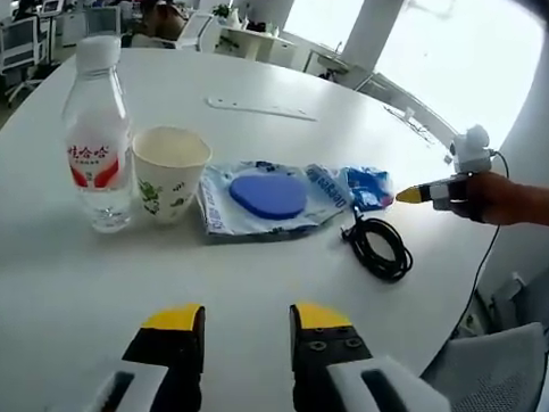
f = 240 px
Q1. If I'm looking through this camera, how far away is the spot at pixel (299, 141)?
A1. About 0.474m.

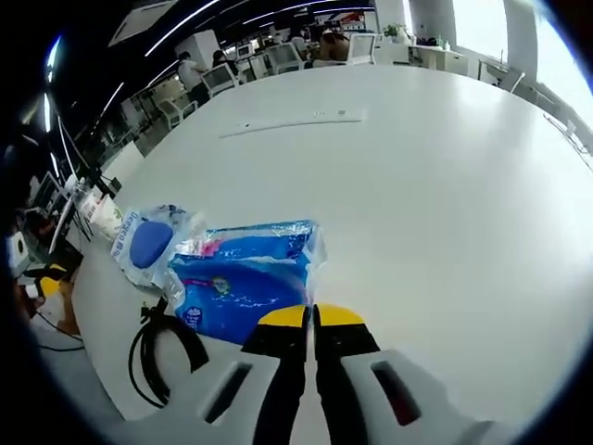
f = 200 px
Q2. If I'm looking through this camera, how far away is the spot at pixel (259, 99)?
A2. About 0.492m.

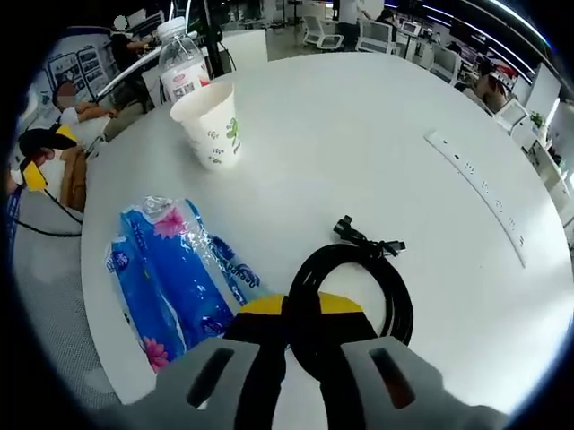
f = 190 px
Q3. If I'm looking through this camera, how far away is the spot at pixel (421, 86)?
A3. About 0.359m.

